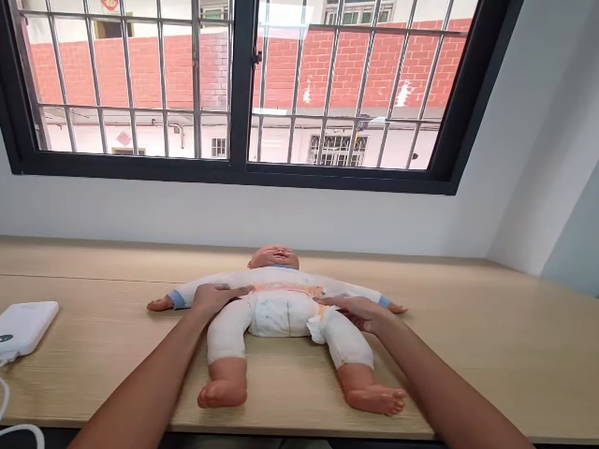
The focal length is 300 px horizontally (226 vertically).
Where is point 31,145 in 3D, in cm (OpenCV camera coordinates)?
(-83.4, -32.4, 86.8)

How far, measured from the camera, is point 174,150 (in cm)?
471.0

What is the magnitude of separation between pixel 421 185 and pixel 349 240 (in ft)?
2.071

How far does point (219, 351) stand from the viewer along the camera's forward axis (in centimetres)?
33.8

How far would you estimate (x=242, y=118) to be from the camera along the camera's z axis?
0.926 meters

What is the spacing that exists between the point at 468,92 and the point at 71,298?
125.9 centimetres

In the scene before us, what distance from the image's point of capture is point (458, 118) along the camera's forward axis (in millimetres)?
1023

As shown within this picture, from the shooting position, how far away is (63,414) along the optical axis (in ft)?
0.834

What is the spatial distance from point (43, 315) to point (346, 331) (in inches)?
18.59

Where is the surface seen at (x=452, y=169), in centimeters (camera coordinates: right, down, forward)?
(48.0, -22.4, 104.8)

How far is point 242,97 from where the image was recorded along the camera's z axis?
91.5 cm

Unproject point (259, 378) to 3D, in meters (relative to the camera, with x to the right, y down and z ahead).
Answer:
(-0.052, 0.268, 0.356)

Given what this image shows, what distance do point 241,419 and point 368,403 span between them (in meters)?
0.139

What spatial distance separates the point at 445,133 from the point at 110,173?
1.073m

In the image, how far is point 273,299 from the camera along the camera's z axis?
1.474ft

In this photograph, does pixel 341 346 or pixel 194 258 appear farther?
pixel 194 258

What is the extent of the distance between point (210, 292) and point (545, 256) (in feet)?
3.326

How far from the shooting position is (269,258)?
2.039 ft

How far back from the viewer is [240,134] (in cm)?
94.1
